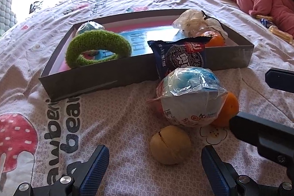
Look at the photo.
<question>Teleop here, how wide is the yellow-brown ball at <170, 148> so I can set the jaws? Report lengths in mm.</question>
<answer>33 mm</answer>
